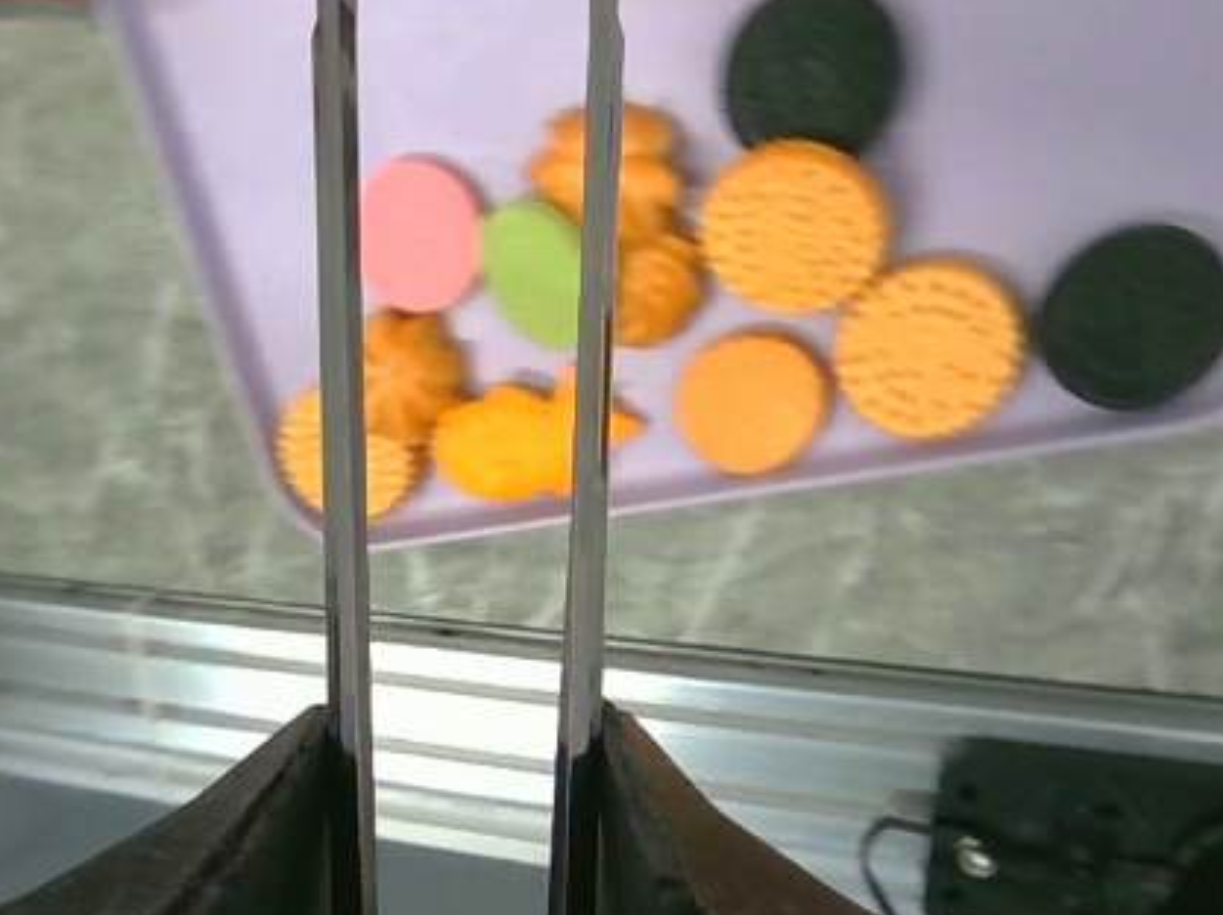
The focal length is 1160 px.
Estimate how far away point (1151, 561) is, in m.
0.326
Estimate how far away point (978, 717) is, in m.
0.361
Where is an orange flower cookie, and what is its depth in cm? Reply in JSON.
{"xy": [793, 221], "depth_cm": 29.9}
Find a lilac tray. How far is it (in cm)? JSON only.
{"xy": [1124, 60], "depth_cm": 27.6}
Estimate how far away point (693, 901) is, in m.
0.085
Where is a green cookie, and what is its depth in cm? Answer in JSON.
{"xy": [532, 241], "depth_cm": 32.0}
